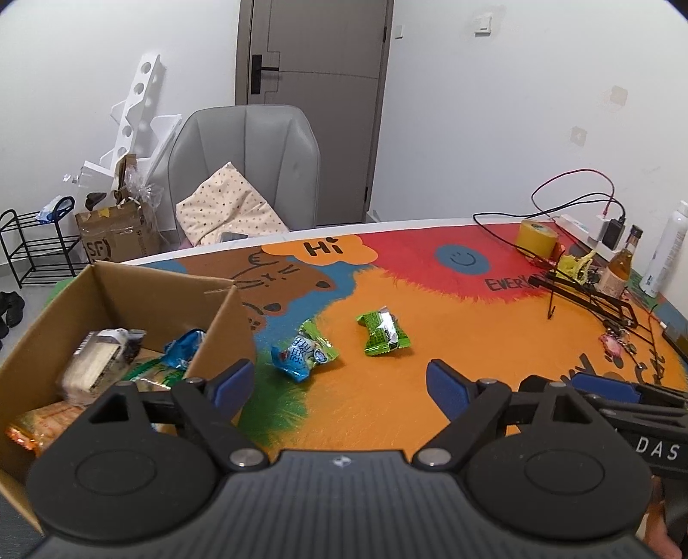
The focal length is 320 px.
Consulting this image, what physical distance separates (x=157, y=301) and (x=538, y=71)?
1192 mm

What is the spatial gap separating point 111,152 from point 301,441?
1.777m

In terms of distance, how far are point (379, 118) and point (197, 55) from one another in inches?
46.17

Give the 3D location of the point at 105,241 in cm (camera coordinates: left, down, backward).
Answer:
(123.7, -24.2, -134.4)

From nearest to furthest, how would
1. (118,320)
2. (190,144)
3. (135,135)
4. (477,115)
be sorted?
(118,320), (190,144), (477,115), (135,135)

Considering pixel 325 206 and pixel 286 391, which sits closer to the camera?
pixel 286 391

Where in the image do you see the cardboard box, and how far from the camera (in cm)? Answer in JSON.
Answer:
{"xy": [142, 293], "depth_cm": 23.4}

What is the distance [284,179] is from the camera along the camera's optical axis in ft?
3.116

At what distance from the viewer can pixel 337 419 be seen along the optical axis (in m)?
0.251

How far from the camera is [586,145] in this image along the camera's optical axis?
0.656 m

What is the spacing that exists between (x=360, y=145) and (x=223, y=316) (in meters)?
1.956

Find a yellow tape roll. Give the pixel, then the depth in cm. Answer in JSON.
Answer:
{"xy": [538, 237], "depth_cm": 49.8}

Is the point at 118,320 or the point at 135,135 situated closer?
the point at 118,320

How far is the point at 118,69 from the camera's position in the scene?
1092 millimetres

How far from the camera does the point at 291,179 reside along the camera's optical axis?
93.7cm

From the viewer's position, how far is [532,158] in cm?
87.1

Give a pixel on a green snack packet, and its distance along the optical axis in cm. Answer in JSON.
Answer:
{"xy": [383, 333], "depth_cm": 30.6}

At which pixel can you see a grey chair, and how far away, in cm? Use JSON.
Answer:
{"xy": [245, 168], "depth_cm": 94.8}

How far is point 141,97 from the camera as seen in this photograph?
3.881 ft

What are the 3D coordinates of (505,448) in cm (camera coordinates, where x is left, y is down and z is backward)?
(-3.6, 3.5, -5.7)

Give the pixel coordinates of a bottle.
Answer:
[619,267]

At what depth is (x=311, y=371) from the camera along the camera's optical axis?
0.290 m

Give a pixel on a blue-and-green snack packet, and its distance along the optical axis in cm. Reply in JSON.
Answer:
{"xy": [303, 353], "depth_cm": 27.7}
